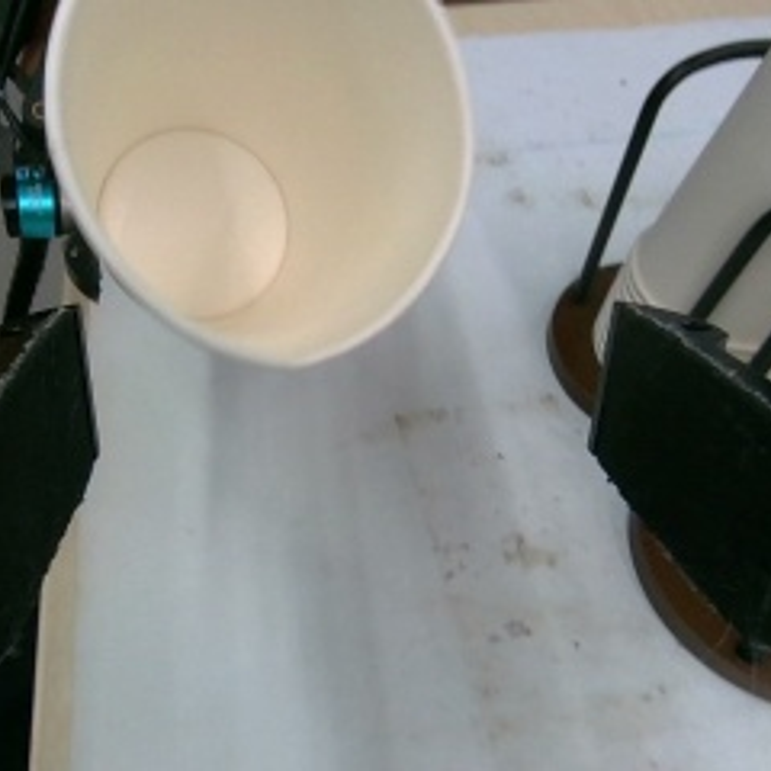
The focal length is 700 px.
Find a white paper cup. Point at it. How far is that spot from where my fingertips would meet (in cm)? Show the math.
Where the fingertips would meet: pixel (343, 425), depth ≈ 11.2 cm
White paper cup: pixel (258, 120), depth ≈ 15.2 cm
Ahead = object depth - fingertip depth = 15.2 - 11.2 = 4.0 cm
Right of the fingertips ≈ -1.5 cm
Down from the fingertips ≈ -6.4 cm
Total distance = √(ahead² + right² + down²) = √(4.0² + (-1.5)² + (-6.4)²) = 7.7 cm
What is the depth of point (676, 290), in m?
0.26
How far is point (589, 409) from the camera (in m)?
0.31
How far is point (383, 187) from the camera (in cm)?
13.7
